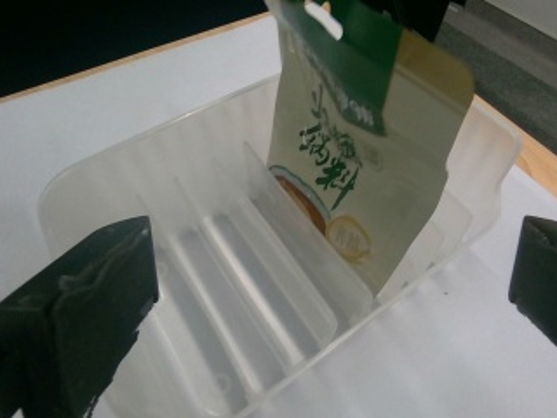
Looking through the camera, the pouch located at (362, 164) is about 0.174 meters away.
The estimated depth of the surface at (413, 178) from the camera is 0.149 meters.
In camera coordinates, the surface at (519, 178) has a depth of 0.296 meters.
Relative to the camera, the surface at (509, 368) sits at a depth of 0.220 meters.
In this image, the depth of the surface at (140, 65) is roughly 0.398 meters.
